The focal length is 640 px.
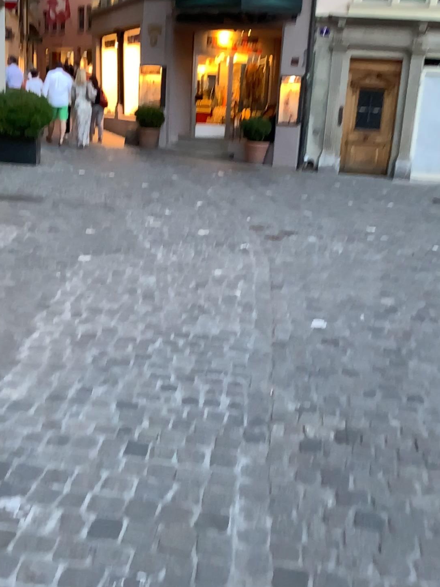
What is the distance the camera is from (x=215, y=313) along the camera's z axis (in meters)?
3.80

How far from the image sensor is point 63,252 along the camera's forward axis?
479 cm

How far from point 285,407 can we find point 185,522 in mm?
878

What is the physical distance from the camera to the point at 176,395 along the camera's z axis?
2757 millimetres

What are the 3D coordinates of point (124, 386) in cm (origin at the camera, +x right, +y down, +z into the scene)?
(-41, 40, 280)

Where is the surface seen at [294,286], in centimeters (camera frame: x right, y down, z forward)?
(51, -5, 439)

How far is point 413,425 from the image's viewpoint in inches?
103

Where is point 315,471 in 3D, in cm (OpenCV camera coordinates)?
(33, 62, 227)

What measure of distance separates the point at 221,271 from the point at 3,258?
153 cm

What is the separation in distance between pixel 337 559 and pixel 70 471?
900mm

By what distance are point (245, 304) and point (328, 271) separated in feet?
3.42

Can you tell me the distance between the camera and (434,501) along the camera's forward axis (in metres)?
2.11

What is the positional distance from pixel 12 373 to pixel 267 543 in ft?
4.72

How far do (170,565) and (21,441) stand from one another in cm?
82

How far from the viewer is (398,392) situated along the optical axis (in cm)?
290

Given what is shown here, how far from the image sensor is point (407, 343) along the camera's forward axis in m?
3.49

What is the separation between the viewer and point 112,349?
10.4ft

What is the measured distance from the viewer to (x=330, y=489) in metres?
2.16
